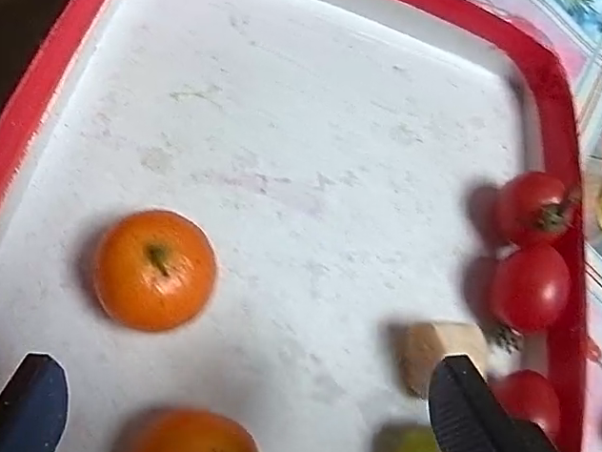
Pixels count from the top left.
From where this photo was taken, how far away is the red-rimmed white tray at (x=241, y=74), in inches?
8.7 in

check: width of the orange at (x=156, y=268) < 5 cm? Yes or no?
yes

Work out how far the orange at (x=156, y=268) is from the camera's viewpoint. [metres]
0.150 m

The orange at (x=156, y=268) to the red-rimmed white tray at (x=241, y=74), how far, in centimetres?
9.9 cm

